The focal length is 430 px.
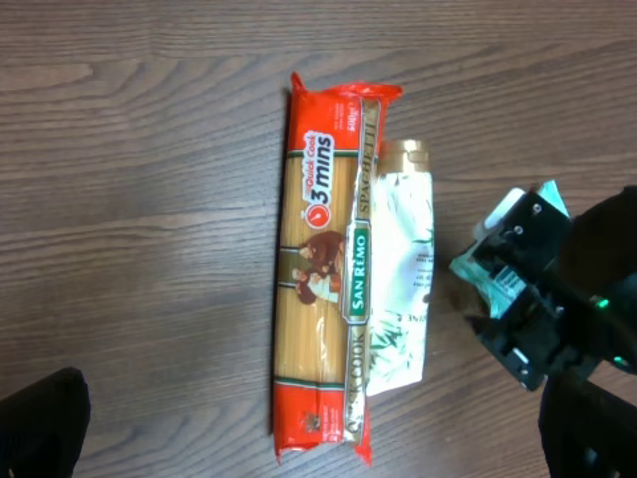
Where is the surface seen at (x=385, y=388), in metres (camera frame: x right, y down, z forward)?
(0.056, 0.125, 0.361)

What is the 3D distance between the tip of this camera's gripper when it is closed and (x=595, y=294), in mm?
169

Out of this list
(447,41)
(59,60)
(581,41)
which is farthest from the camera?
(581,41)

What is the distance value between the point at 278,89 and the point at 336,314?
7.61 inches

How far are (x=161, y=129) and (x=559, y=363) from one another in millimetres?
340

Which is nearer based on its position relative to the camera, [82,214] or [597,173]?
[82,214]

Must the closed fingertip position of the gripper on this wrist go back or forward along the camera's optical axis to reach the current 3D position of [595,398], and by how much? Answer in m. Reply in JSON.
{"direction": "back", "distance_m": 0.017}

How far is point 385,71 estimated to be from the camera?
391 millimetres

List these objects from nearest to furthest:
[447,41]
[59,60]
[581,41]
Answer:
[59,60] < [447,41] < [581,41]

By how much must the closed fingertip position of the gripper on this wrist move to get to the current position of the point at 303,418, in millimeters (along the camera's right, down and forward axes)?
(-8, 105, 237)

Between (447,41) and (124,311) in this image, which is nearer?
(124,311)

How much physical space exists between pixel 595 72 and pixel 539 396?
0.339 meters

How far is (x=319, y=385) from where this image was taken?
333 mm

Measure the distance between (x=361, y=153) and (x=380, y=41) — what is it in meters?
0.126

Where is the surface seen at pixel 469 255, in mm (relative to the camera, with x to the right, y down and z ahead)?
(119, 13, 343)

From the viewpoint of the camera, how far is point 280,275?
0.349m

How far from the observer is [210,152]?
1.148 ft

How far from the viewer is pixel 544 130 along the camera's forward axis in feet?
1.434

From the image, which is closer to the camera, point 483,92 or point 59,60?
point 59,60

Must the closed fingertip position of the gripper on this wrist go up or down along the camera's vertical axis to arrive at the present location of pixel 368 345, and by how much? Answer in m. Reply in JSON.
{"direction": "down", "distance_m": 0.050}

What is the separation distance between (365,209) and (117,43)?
233mm

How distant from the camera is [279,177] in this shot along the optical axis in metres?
0.365

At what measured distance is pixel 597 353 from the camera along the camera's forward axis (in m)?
0.277

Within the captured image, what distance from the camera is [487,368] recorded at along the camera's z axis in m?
0.419

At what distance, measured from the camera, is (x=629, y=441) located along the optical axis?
0.067 m

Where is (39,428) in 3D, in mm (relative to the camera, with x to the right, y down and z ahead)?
(-53, 36, 79)

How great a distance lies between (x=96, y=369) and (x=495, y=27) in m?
0.472
